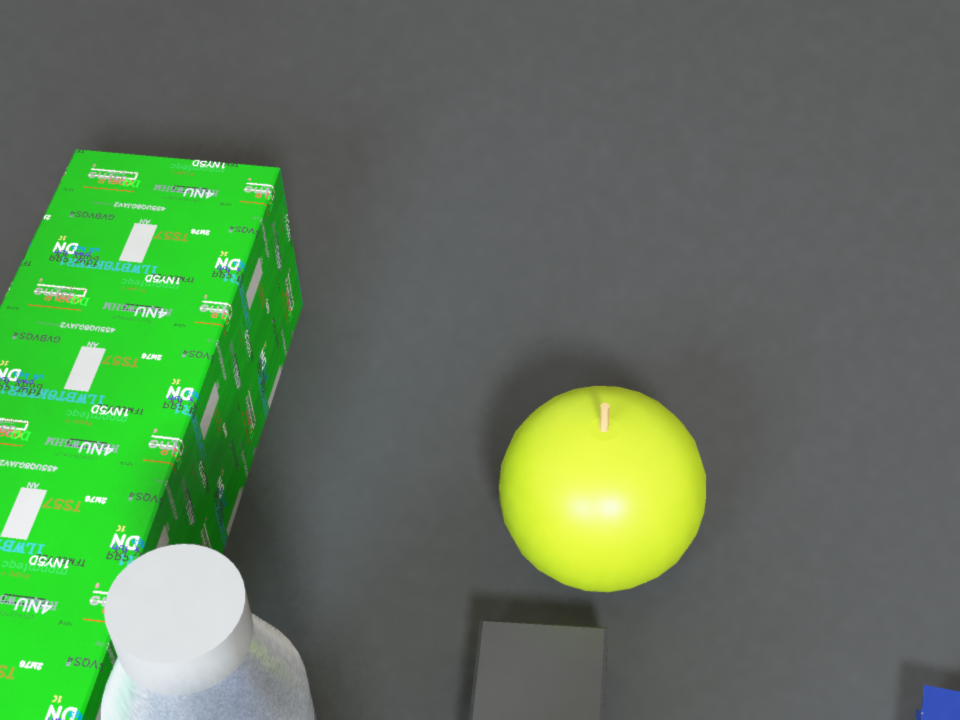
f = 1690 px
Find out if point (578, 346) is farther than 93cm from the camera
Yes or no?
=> No.
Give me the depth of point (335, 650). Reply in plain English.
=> Somewhere near 50.5cm.
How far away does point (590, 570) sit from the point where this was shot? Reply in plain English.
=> The camera is 48.5cm from point (590, 570).
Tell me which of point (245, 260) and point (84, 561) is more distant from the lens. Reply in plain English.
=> It would be point (245, 260).
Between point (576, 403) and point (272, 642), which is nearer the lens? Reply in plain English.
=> Point (272, 642) is closer.
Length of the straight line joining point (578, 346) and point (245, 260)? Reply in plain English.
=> Looks like 12.5cm.
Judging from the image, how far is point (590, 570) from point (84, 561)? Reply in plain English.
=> They're about 14.2cm apart.
